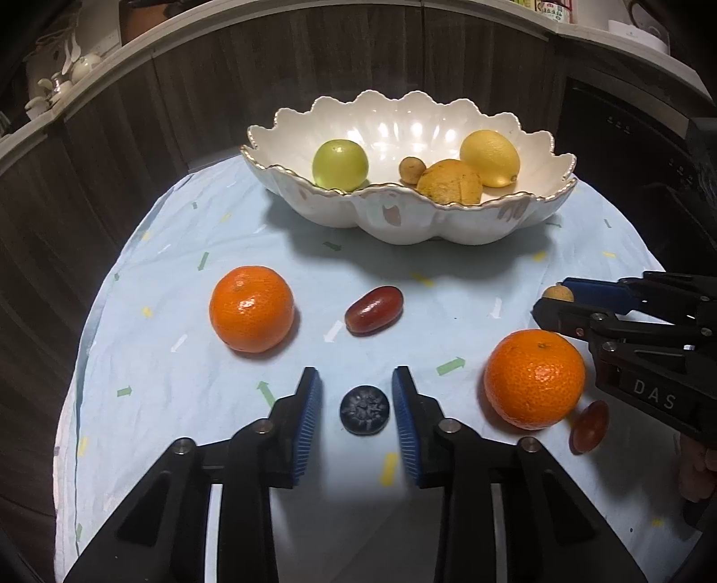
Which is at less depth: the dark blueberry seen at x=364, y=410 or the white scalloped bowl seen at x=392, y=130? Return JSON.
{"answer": "dark blueberry"}
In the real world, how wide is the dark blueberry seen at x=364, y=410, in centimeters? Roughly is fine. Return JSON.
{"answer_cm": 2}
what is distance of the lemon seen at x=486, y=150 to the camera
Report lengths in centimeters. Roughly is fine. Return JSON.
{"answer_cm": 19}
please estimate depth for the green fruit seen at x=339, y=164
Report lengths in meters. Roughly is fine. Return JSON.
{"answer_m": 0.19}
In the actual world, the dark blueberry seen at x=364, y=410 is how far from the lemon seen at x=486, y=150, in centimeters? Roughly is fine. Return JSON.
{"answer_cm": 22}
